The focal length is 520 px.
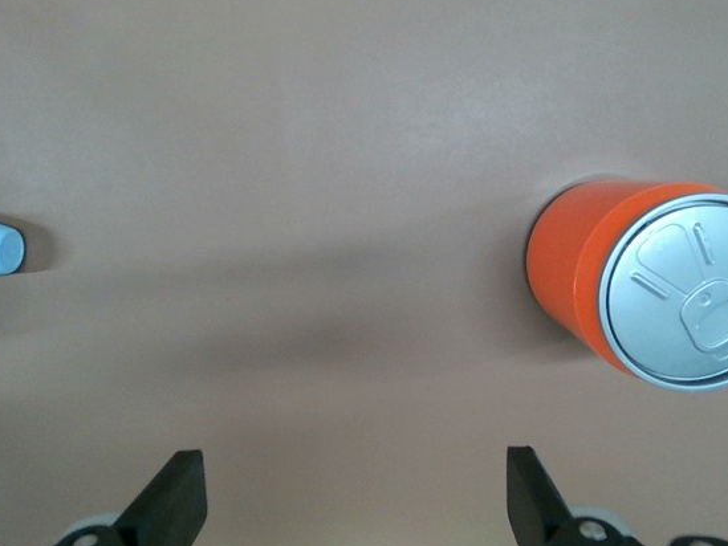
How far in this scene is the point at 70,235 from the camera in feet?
2.064

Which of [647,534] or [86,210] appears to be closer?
[86,210]

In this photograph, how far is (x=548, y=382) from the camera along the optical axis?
629 mm

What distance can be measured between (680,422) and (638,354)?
0.994 feet

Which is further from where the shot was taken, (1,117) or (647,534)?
(647,534)

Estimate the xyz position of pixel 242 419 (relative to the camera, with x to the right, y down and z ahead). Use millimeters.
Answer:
(-155, 187, 665)

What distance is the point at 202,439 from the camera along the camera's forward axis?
26.53 inches

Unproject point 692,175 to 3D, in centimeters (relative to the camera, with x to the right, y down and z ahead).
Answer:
(37.9, -11.2, 56.6)

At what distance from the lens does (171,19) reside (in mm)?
569

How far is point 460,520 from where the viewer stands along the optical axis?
67.6cm

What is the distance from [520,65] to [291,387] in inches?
18.41

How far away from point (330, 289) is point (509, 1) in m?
0.379

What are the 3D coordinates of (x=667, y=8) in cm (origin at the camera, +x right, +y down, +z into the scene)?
(32.9, -28.7, 53.2)

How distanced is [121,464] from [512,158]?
0.632 m

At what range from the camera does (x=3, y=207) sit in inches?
24.64

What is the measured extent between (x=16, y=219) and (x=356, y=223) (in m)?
0.405

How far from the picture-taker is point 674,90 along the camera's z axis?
0.548 meters

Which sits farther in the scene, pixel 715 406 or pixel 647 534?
pixel 647 534

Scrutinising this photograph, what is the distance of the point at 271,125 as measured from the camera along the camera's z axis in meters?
0.586

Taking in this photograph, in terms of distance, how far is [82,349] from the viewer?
659 mm

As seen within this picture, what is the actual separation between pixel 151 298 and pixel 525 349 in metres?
0.462
